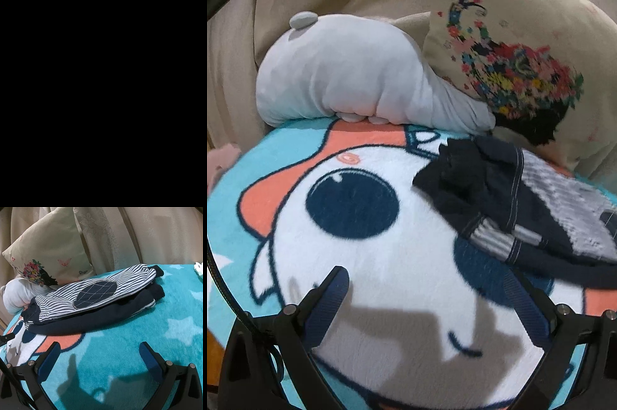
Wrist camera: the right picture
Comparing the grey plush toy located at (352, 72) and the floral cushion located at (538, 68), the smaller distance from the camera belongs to the floral cushion.
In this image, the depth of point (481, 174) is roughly 7.0 in.
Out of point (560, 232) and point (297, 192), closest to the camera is point (560, 232).
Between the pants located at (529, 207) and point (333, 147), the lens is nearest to the pants located at (529, 207).
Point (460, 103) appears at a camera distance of 9.6 in.
